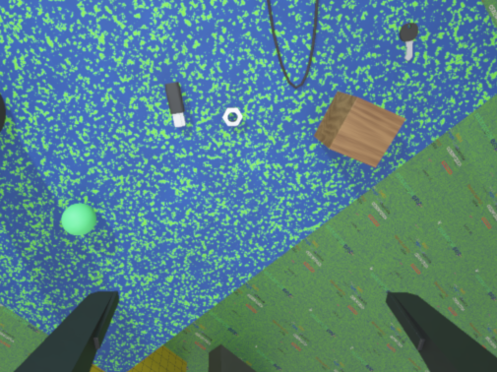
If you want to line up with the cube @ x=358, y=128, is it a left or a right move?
right
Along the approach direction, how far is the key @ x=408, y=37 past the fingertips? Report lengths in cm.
approx. 29.0 cm
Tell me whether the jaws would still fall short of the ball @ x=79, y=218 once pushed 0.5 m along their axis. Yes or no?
no
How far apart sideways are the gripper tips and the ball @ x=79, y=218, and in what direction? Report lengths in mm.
left 180 mm
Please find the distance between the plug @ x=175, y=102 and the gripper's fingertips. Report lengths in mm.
approx. 283 mm
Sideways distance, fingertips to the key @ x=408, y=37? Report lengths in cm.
right 19.2 cm
